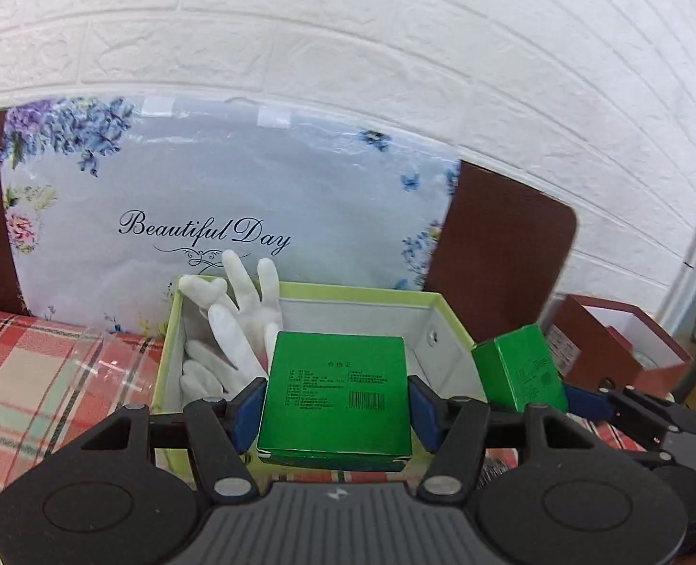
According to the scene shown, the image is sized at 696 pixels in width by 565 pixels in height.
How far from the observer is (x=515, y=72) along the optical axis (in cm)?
30.9

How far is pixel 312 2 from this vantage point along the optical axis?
0.25 meters

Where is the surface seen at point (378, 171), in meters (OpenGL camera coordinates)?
(0.028, 0.104, -0.321)

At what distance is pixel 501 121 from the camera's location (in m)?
0.34

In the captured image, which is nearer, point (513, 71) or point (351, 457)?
point (351, 457)

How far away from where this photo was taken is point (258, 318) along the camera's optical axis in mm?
332

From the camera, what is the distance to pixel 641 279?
0.53m

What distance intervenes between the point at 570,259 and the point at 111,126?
23.26 inches

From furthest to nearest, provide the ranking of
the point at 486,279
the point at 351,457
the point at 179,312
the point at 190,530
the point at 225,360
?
the point at 486,279
the point at 225,360
the point at 179,312
the point at 351,457
the point at 190,530

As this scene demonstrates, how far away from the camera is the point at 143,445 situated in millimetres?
66

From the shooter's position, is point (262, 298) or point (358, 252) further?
point (358, 252)

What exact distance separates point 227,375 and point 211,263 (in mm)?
113

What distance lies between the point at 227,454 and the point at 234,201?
275 mm

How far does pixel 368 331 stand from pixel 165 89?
1.077 ft

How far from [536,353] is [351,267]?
0.21 m

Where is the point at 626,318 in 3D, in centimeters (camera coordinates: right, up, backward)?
(56.7, -6.5, -55.4)

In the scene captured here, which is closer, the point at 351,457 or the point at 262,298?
the point at 351,457

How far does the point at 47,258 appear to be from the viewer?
282 mm

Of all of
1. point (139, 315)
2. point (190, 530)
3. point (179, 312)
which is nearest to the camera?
point (190, 530)

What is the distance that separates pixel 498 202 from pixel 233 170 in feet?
0.91

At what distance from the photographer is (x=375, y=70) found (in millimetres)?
293

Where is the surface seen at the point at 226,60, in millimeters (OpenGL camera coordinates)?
(-107, 202, -263)

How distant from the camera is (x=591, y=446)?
6.6cm
